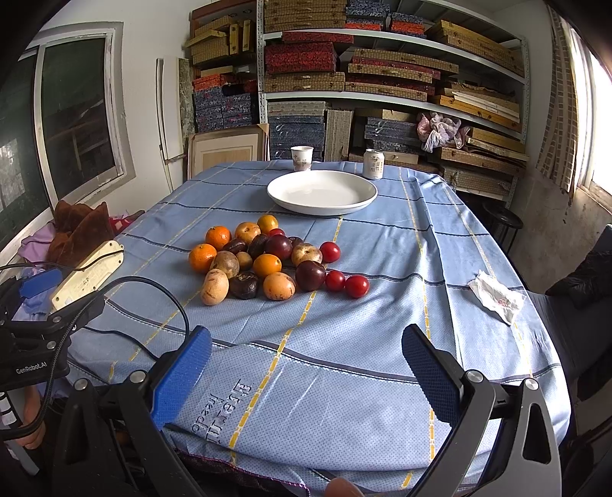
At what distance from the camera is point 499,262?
33.6 centimetres

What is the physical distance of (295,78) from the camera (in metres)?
1.175

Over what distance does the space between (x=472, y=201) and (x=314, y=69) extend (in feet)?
4.534

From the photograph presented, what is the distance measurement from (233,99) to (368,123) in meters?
0.994

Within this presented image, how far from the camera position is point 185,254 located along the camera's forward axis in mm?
384

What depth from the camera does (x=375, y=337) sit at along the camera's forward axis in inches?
9.57

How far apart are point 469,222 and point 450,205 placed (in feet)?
0.335

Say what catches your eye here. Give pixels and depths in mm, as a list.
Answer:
- pale drink can (373, 163): 651 mm
- crumpled white wrapper (495, 296): 277 mm

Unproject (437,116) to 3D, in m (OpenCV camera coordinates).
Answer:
(0.853, -0.948, 1.158)

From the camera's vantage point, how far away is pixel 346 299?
11.70 inches

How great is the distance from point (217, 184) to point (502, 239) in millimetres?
1784

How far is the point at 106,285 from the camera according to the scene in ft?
0.997

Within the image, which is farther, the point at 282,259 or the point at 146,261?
the point at 146,261

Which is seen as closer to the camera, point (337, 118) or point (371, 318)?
point (371, 318)

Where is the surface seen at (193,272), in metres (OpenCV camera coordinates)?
(-0.180, 0.018, 0.343)

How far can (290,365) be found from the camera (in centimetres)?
20.4

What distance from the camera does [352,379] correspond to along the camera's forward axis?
19.6 cm

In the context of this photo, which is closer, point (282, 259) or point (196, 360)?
point (196, 360)
